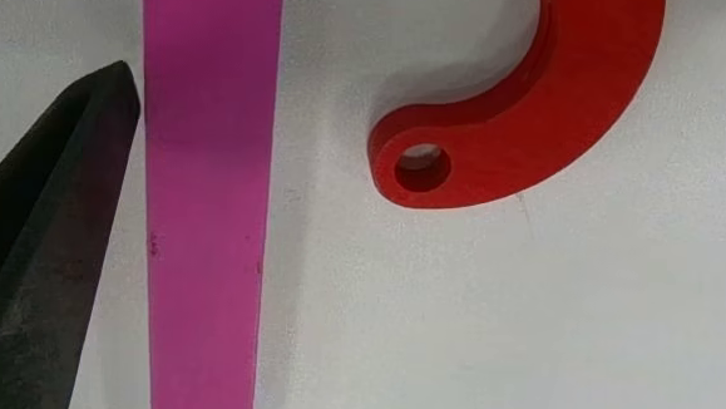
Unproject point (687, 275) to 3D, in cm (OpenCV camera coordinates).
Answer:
(7.0, 1.5, 17.4)

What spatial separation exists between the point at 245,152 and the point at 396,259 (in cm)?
4.5

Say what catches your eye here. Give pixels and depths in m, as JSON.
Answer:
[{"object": "long pink strip", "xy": [208, 181], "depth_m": 0.131}]

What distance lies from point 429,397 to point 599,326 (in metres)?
0.041

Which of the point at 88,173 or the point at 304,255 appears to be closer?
the point at 88,173

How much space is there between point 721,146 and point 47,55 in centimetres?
12.3

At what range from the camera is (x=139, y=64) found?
0.427 ft

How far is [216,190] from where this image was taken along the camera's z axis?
13.3 cm

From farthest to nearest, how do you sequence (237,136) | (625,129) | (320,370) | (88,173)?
(320,370)
(625,129)
(237,136)
(88,173)

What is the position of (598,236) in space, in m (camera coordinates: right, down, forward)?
(0.048, 0.006, 0.164)

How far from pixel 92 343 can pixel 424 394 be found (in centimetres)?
7.2

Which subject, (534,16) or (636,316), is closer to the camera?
(534,16)

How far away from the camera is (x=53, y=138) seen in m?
0.104

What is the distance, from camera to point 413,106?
0.458ft

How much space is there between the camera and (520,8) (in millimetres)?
131

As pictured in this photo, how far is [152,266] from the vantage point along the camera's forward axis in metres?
0.141

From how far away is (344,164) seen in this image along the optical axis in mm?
146

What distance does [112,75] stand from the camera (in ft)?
0.395
